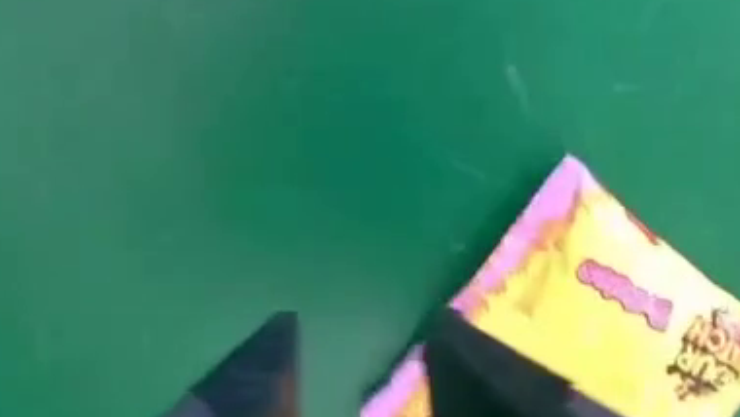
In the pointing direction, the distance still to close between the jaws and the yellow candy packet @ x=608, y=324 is 4 cm.
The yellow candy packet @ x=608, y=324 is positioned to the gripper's right.
